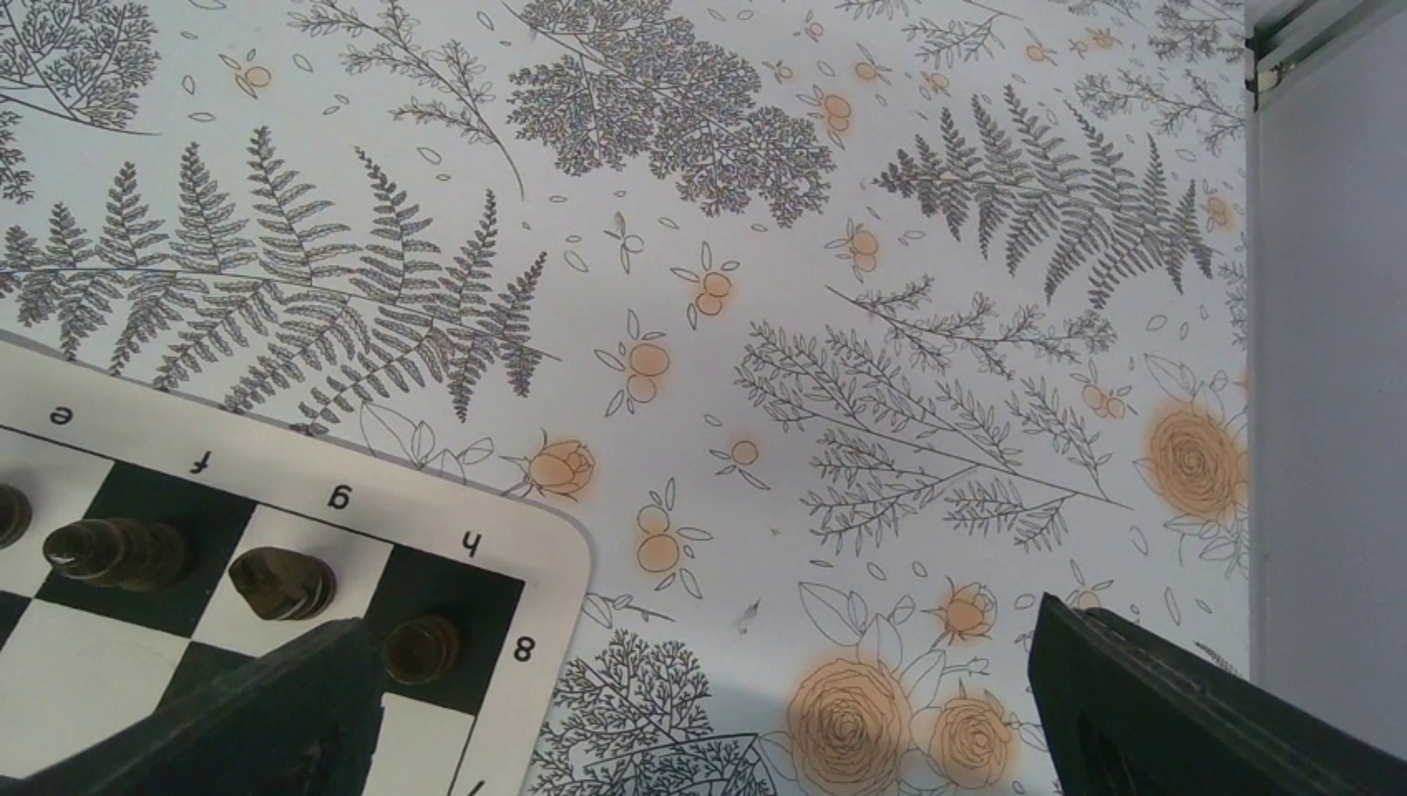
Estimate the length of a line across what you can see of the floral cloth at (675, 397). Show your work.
Physical size ≈ 37.0 cm
Edge pixels: (198, 397), (1245, 397)
Size in pixels = 1245 - 198 = 1047 px
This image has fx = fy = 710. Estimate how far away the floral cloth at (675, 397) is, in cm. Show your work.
Distance = focal length * physical size / size in pixels = 710 * 37.0 / 1047 = 25.1 cm
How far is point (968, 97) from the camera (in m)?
0.297
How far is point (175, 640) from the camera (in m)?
0.179
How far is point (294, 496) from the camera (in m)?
0.194
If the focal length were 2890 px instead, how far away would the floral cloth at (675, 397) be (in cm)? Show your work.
Distance = focal length * physical size / size in pixels = 2890 * 37.0 / 1047 = 102.1 cm
